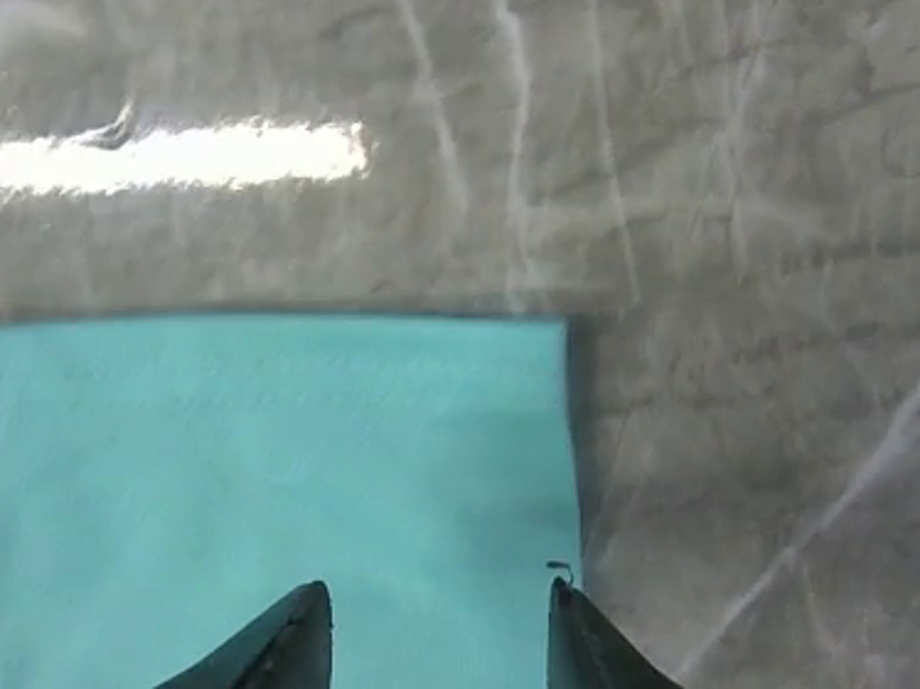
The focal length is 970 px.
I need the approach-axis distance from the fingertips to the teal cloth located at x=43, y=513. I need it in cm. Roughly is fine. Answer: 4
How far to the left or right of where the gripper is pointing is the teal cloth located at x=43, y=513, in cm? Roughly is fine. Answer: left: 8
